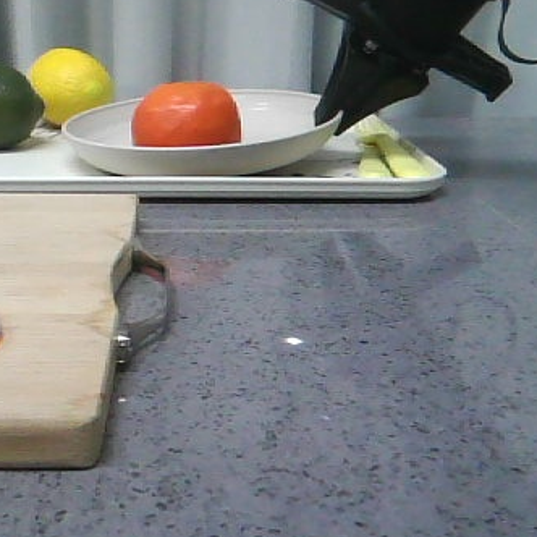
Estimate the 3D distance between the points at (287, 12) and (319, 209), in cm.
31.7
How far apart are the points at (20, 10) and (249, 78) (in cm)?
22.2
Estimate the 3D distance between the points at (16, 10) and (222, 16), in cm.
19.3
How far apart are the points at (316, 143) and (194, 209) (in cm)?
8.8
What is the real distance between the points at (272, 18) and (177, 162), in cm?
31.7
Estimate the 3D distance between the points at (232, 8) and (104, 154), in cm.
32.4
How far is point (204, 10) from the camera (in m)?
0.781
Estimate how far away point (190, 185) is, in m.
0.481
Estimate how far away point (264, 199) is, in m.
0.482
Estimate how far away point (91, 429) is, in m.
0.228
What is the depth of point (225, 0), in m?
0.748
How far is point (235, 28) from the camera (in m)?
0.745
